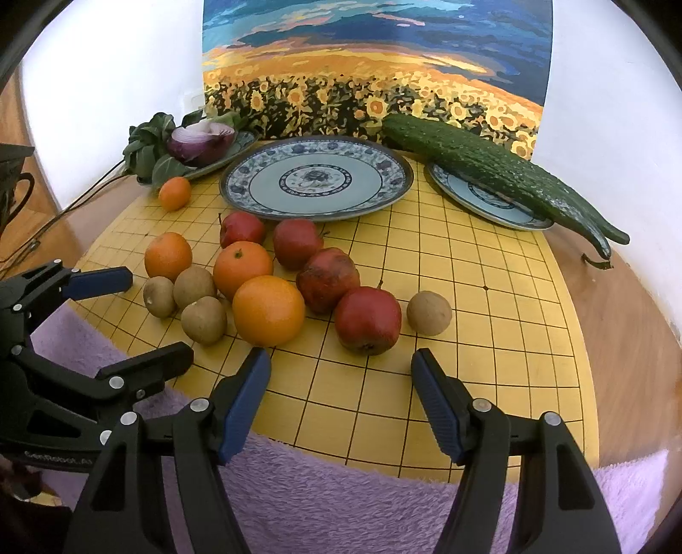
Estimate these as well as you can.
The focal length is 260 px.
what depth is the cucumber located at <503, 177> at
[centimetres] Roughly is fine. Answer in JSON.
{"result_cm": 19}

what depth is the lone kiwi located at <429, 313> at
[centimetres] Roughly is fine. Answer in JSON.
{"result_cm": 12}

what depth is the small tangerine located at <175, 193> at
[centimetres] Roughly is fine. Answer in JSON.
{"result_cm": 20}

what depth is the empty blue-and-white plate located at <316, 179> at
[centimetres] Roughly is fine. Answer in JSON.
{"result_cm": 23}

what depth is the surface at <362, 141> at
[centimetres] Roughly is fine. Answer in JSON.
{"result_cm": 27}

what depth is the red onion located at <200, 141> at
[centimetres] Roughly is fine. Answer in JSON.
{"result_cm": 22}

